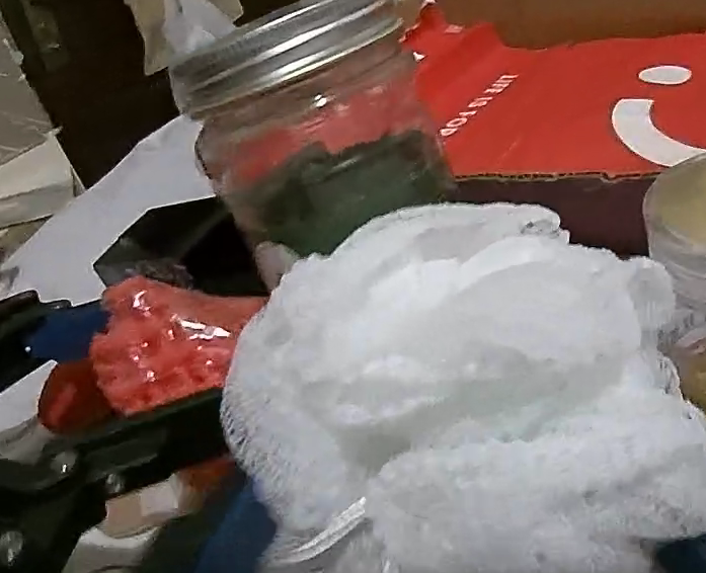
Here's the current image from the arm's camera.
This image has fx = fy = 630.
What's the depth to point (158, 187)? It's 53.4 cm away.
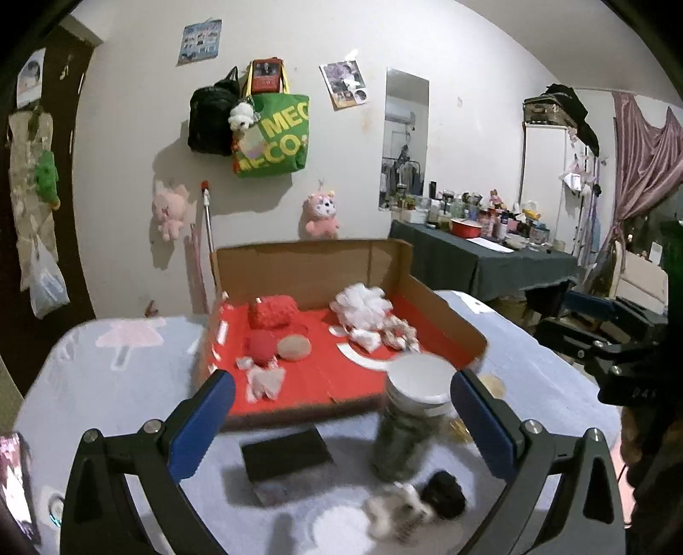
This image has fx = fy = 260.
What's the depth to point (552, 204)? It's 138.9 cm away.
